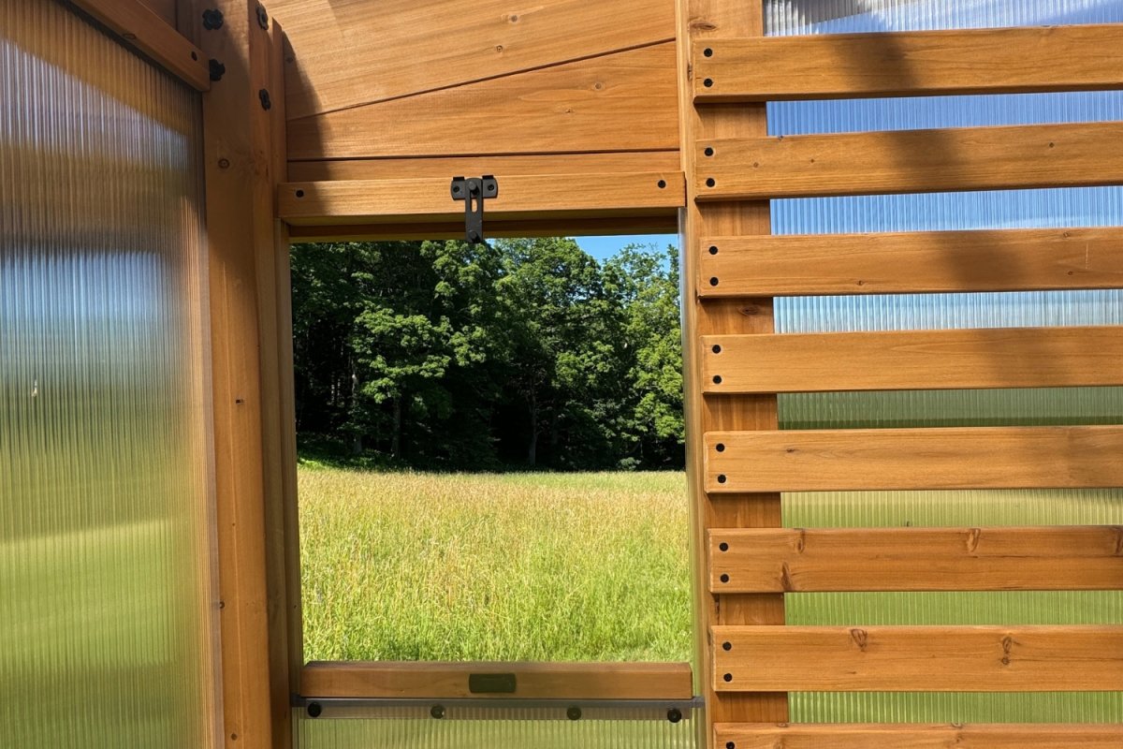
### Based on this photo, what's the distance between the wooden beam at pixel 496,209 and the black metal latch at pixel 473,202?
0.03 metres

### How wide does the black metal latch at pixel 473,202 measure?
0.06 metres

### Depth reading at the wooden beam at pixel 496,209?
1.72 metres

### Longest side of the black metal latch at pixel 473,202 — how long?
0.09 metres

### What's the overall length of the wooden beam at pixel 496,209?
0.58 metres

